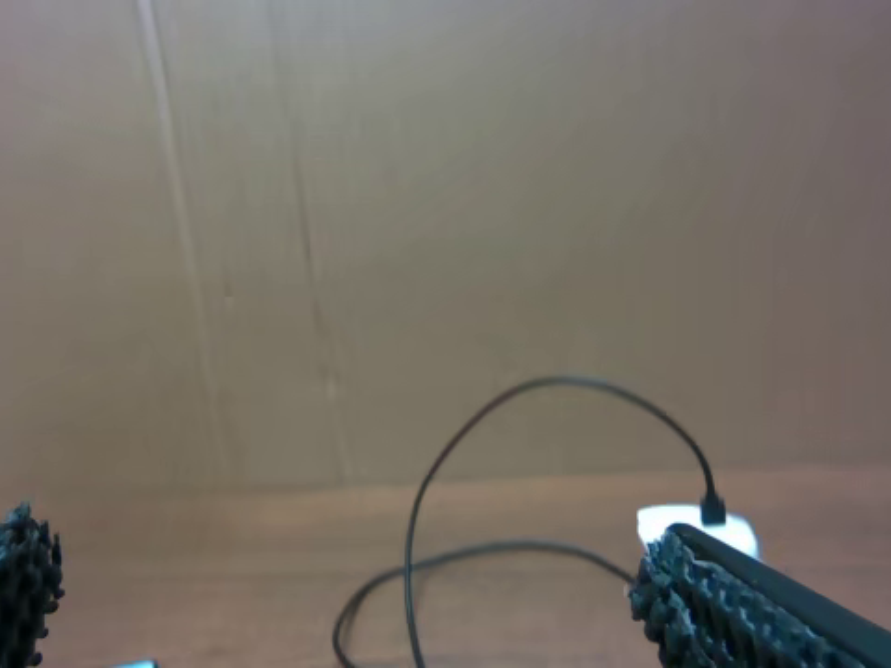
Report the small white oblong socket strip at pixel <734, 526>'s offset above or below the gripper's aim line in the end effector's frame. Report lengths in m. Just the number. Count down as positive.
0.213

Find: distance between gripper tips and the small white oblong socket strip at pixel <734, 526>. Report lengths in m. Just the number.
0.404

